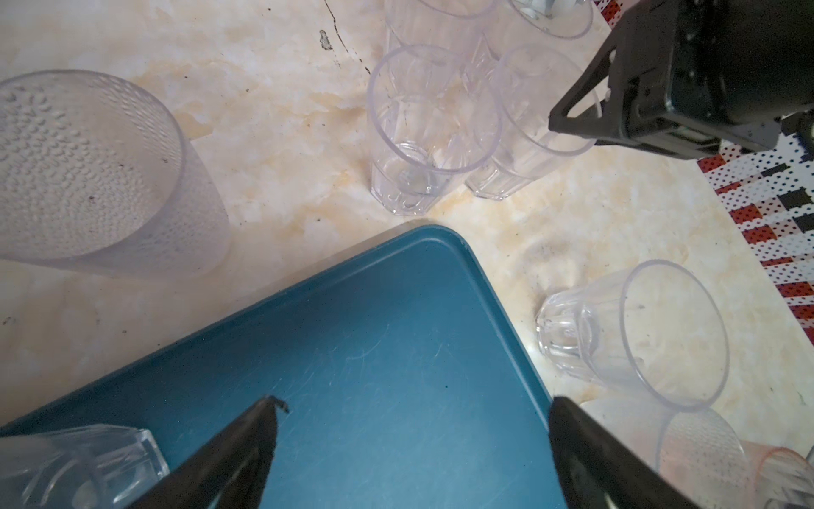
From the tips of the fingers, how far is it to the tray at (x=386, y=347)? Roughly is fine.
12 cm.
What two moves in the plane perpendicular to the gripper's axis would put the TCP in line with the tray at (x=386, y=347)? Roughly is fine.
Left 2 cm, down 7 cm.
